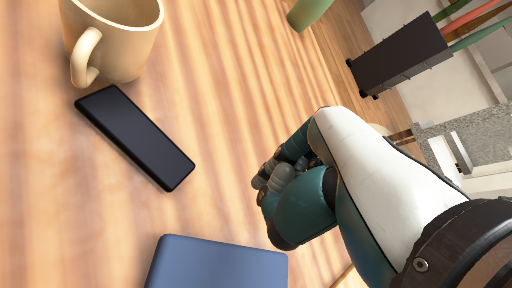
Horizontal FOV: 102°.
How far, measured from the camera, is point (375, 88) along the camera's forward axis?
2.115 m

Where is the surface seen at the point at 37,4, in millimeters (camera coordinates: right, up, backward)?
(-247, 158, -235)

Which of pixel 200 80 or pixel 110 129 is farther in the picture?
pixel 200 80

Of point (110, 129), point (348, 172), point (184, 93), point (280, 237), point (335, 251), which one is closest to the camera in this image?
point (348, 172)

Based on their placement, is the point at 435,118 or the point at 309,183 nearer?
the point at 309,183

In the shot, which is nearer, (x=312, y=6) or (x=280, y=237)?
(x=280, y=237)

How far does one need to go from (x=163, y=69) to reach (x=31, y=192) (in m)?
0.205

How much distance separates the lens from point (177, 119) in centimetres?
29.1

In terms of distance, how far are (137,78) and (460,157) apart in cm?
238.9

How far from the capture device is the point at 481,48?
259.1cm

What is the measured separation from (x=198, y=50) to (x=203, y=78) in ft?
0.185

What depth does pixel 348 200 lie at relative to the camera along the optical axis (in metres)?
0.078

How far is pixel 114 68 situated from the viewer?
0.229m

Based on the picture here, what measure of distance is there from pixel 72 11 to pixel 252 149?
26.4cm

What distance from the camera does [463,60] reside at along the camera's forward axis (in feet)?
8.753

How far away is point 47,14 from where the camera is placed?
238 millimetres

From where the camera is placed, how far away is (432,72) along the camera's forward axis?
2902 mm

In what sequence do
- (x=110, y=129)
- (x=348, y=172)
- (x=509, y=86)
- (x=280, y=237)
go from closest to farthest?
(x=348, y=172), (x=280, y=237), (x=110, y=129), (x=509, y=86)

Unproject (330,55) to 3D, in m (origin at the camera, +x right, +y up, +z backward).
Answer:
(0.723, 0.859, -2.019)

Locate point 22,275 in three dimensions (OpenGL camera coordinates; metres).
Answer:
(-0.185, -0.104, -0.164)

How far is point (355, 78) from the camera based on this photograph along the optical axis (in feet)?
7.192

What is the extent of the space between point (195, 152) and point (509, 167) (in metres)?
3.786

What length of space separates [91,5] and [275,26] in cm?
43.3
